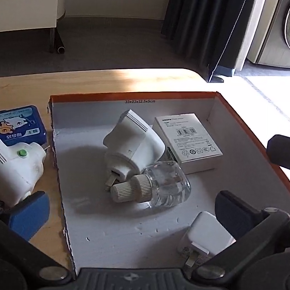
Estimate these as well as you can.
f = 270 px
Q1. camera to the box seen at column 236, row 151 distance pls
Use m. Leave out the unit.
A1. 0.329

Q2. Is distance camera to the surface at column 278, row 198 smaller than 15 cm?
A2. nope

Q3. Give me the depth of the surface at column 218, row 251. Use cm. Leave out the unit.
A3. 20.7

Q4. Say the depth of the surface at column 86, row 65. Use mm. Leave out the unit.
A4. 1193

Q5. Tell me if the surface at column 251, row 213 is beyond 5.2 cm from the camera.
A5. yep

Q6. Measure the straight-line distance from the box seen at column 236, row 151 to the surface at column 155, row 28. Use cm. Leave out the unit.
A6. 152.4

